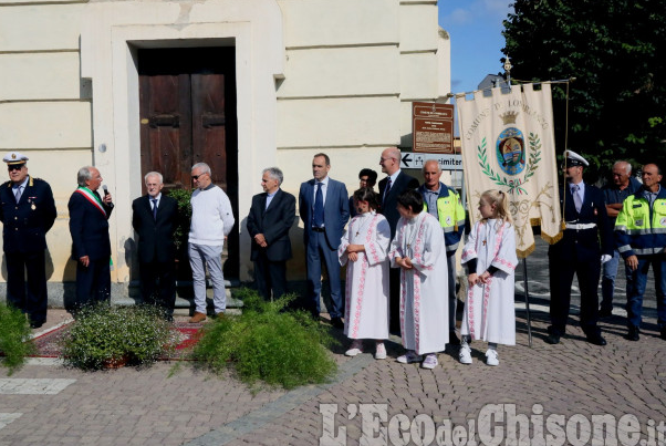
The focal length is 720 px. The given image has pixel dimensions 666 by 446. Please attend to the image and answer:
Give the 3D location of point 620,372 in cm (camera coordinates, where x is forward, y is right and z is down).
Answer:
(624, 249, 130)

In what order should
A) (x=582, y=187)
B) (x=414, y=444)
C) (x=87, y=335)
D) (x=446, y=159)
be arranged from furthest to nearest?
(x=446, y=159) > (x=582, y=187) > (x=87, y=335) > (x=414, y=444)

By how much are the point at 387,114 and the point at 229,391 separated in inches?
177

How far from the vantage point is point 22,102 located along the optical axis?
9.37m

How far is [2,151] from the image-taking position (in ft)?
30.9

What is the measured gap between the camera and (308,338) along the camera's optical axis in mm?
6196

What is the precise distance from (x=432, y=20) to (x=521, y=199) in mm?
2979

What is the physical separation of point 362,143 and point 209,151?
2.04m

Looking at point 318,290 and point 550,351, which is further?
point 318,290

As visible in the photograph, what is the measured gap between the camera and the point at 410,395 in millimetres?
5549

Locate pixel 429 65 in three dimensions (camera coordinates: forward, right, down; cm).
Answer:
(914, 123, -199)

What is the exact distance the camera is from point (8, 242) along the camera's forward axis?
26.5ft

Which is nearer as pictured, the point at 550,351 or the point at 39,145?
the point at 550,351

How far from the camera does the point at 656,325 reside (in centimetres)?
824

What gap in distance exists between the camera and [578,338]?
7635 millimetres

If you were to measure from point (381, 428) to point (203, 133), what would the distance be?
5.71m

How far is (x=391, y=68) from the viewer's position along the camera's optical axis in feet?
29.3

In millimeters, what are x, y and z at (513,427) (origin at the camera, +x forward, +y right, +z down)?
(4823, 1212, 1371)

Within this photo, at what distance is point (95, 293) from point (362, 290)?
11.1 ft

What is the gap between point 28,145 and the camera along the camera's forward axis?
936 centimetres

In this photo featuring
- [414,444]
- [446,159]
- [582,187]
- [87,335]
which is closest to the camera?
[414,444]

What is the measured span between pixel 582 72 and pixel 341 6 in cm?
1651
